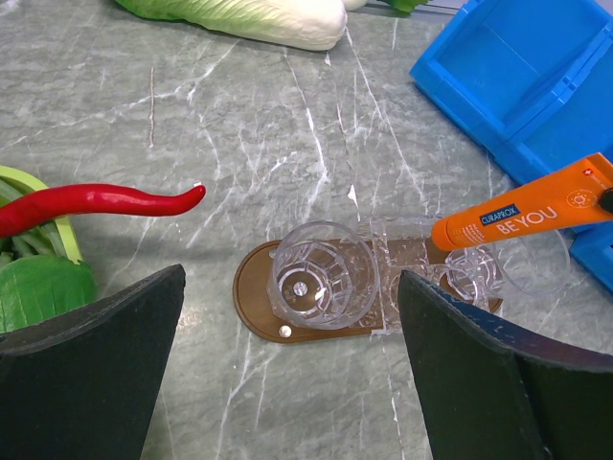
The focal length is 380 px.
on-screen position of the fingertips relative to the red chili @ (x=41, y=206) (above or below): below
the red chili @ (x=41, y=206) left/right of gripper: left
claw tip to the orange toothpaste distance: 174 millimeters
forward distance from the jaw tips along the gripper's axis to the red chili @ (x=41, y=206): 99 millimeters
